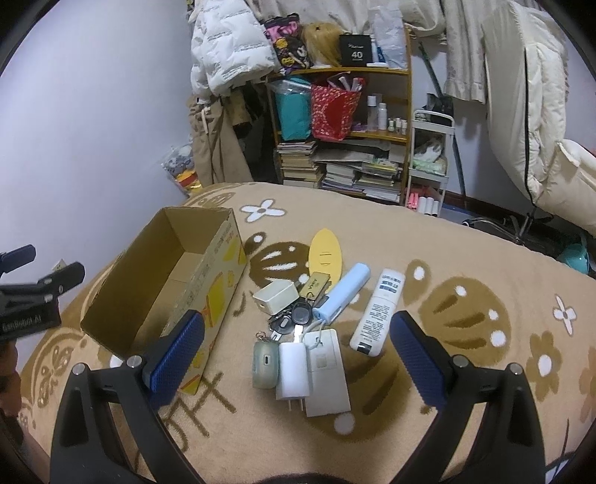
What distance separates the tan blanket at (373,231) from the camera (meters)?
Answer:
about 0.430 meters
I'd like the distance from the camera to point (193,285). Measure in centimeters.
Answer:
about 23.8 centimeters
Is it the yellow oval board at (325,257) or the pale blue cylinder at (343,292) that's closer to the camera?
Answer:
the pale blue cylinder
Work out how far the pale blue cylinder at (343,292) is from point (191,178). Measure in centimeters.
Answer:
about 120.9 centimeters
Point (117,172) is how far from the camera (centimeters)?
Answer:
about 92.3 centimeters
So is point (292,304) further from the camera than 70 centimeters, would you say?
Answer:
no
